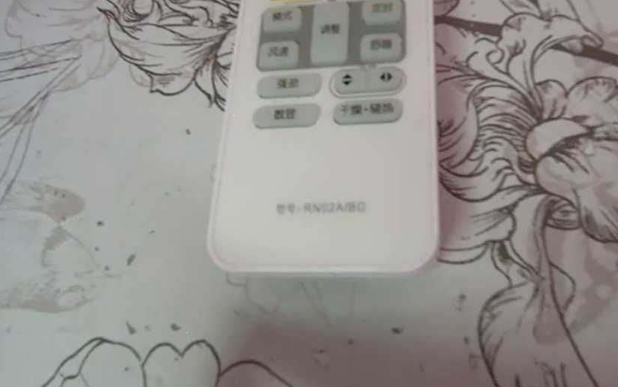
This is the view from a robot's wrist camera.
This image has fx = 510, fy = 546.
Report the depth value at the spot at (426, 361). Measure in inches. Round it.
5
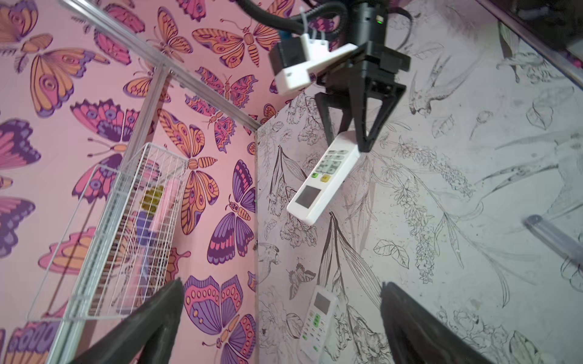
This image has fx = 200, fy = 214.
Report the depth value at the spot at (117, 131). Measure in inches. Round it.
21
